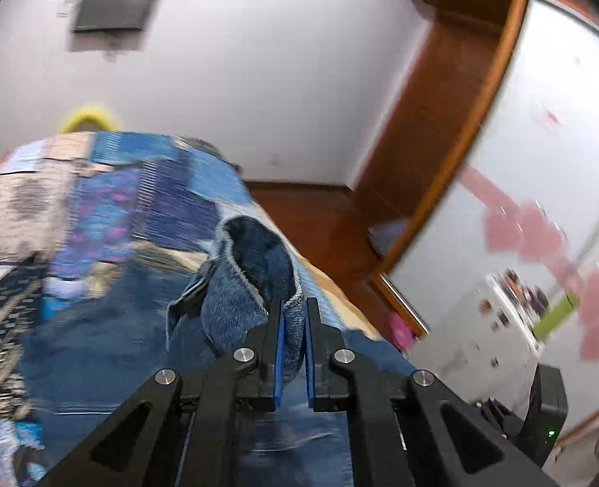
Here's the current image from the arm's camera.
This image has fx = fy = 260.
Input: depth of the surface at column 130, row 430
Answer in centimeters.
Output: In this image, the depth of the surface at column 130, row 430 is roughly 4.3 centimeters.
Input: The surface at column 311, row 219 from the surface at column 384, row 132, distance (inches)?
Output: From the surface at column 311, row 219 to the surface at column 384, row 132 it is 38.7 inches.
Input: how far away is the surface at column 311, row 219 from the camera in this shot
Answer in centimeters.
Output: The surface at column 311, row 219 has a depth from the camera of 177.0 centimeters.
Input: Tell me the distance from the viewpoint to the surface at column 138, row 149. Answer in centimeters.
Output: The surface at column 138, row 149 lies at roughly 53.9 centimeters from the camera.
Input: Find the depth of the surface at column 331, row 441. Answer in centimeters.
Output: Along the camera's viewing axis, the surface at column 331, row 441 is 24.9 centimeters out.
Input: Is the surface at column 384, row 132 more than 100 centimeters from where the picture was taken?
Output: Yes
